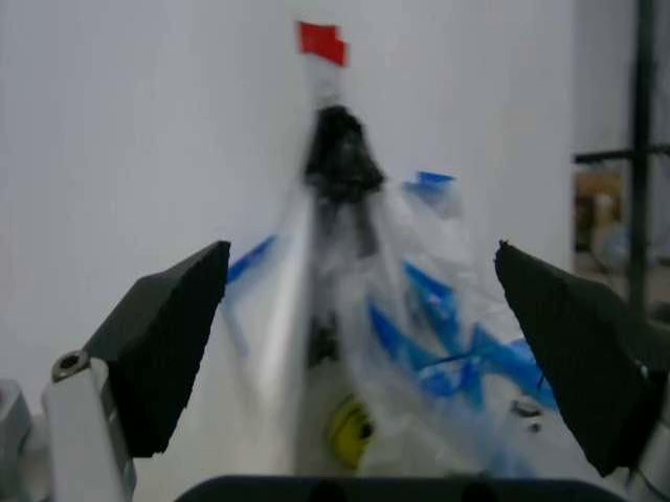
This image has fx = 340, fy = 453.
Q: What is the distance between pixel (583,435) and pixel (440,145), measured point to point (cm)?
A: about 39.7 cm
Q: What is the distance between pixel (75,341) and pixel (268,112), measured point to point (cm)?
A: about 21.9 cm
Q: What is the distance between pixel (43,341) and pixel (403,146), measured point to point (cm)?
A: about 37.5 cm
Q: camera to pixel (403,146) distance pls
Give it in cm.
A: about 41.6 cm
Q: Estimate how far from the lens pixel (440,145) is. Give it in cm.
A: about 44.8 cm
